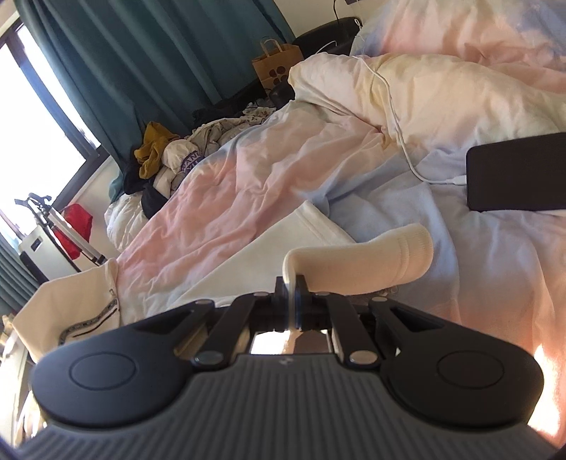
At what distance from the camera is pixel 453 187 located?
25.1cm

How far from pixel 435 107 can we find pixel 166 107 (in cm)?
145.1

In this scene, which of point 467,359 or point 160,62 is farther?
point 160,62

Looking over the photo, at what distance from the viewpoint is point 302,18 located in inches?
52.51

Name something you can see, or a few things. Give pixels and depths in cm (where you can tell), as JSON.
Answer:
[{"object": "cream hoodie", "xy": [318, 243]}, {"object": "bed", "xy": [478, 282], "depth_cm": 16.7}]

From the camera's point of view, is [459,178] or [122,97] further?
[122,97]

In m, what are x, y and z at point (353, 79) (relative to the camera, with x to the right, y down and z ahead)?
(0.120, -0.259, 0.424)

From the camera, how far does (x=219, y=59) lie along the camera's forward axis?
1.373m

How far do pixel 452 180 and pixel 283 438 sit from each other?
0.300 m

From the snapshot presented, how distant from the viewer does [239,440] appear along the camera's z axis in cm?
3.3

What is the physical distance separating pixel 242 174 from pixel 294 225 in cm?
23.4

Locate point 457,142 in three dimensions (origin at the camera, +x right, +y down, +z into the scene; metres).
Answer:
(0.200, -0.092, 0.255)

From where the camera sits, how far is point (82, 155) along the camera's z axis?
1284 millimetres

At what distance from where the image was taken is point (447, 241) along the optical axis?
20.7 centimetres

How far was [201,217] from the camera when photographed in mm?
444

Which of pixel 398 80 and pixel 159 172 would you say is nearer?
pixel 398 80

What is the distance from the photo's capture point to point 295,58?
1244 mm

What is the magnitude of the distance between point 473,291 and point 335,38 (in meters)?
1.388
